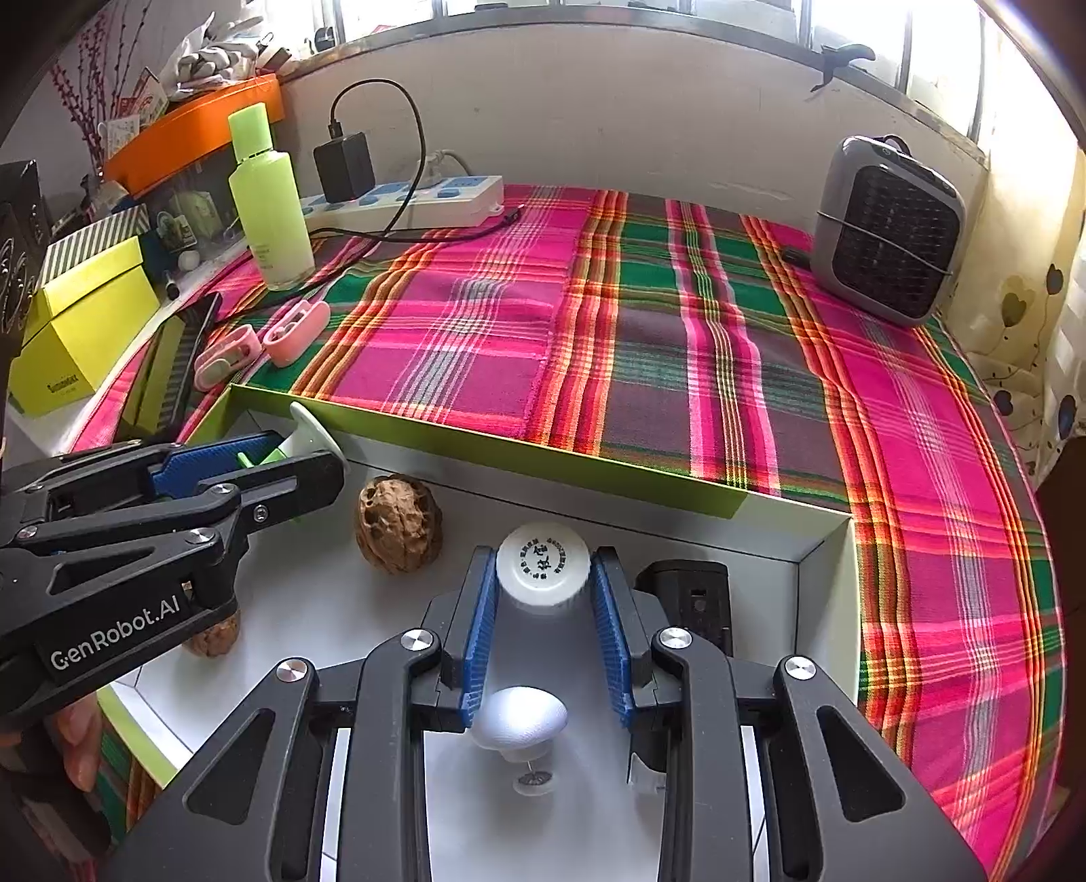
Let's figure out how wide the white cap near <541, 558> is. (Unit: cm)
That'd be about 2.5 centimeters.
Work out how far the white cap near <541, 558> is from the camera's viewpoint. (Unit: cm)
Looks like 11.5 centimeters.
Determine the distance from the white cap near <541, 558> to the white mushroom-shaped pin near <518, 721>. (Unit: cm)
It's about 4.6 centimeters.
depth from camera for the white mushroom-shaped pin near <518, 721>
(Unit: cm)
Its depth is about 8.5 centimeters.
